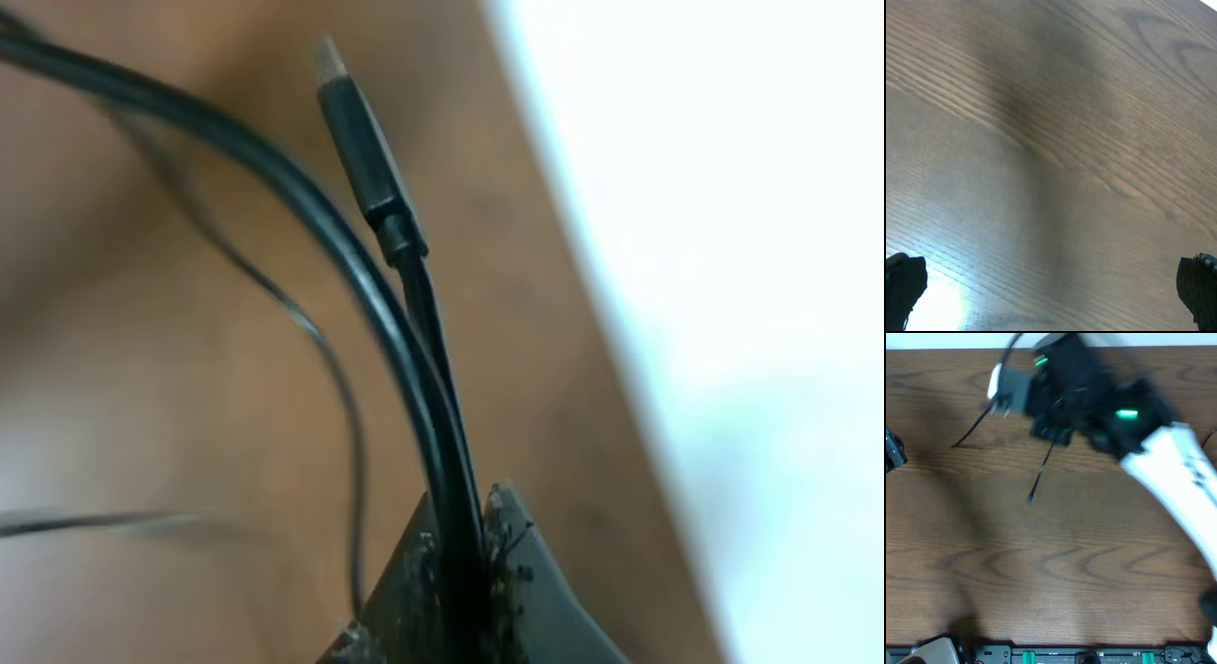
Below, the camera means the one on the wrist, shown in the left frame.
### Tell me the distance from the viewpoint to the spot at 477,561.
about 7cm

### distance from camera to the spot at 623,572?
about 49cm

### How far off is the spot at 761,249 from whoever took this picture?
about 44cm

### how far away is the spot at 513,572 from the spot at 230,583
about 36cm

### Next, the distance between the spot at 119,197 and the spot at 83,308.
about 8cm

